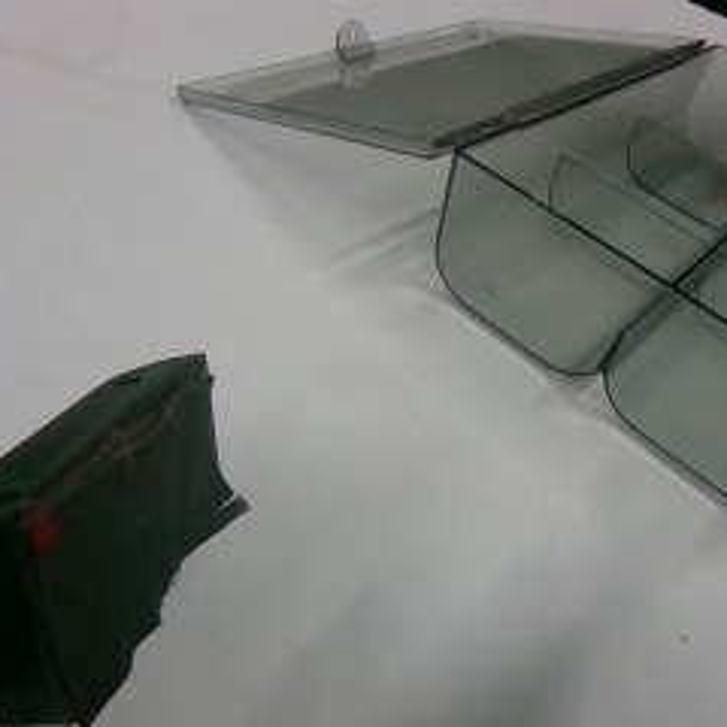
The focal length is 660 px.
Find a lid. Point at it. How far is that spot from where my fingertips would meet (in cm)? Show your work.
Where the fingertips would meet: pixel (519, 407), depth ≈ 11.4 cm
Lid: pixel (337, 92), depth ≈ 26.4 cm
Ahead = object depth - fingertip depth = 26.4 - 11.4 = 15.0 cm
Right of the fingertips ≈ -6.0 cm
Down from the fingertips ≈ -11.7 cm
Distance = √(ahead² + right² + down²) = √(15.0² + (-6.0)² + (-11.7)²) = 19.9 cm
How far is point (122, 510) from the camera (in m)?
0.07
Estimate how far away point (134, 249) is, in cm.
18.3
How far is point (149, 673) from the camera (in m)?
0.11
